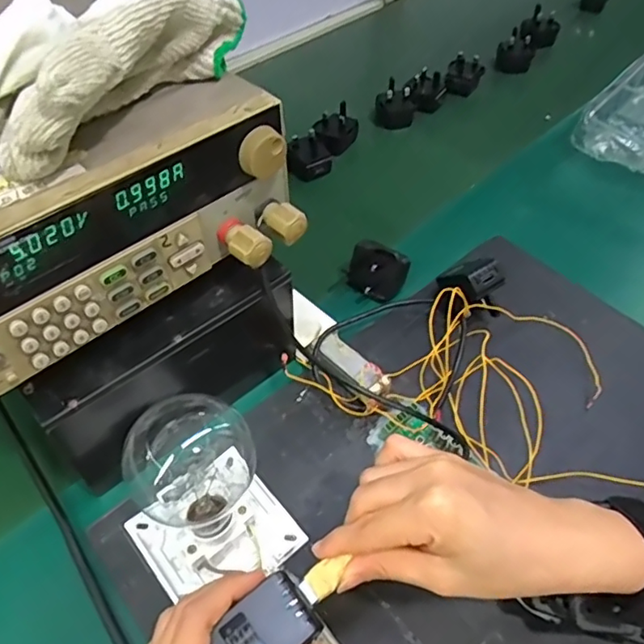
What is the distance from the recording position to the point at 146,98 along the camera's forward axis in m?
0.329

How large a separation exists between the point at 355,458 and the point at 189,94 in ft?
0.882

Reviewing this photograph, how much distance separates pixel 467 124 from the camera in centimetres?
76.6

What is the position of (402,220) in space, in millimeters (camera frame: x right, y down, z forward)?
(92, -116, 645)

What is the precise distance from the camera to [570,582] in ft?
0.848

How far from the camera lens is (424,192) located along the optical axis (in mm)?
625

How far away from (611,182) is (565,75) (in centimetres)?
42.2

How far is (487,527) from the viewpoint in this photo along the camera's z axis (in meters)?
0.253

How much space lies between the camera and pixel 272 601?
0.273m

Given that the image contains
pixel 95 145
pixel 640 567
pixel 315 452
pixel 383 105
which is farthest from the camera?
pixel 383 105

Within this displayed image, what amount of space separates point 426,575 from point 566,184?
45.5 cm

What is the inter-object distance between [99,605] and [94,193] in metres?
0.250

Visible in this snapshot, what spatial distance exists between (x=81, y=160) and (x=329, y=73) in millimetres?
732

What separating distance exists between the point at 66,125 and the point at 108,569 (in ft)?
0.885

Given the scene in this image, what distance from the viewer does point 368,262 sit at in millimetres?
497

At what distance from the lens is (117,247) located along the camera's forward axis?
0.312 meters

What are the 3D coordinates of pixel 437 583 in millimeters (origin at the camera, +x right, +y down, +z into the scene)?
(55, 126, 271)

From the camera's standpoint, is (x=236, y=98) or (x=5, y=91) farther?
(x=236, y=98)

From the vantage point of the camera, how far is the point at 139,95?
0.322m

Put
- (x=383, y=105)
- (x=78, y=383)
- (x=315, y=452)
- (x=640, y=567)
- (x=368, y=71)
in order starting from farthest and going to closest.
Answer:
(x=368, y=71)
(x=383, y=105)
(x=315, y=452)
(x=78, y=383)
(x=640, y=567)

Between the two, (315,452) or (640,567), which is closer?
(640,567)

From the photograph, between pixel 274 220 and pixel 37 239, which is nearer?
pixel 37 239

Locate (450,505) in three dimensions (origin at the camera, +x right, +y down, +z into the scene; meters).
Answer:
(0.058, 0.082, 0.253)
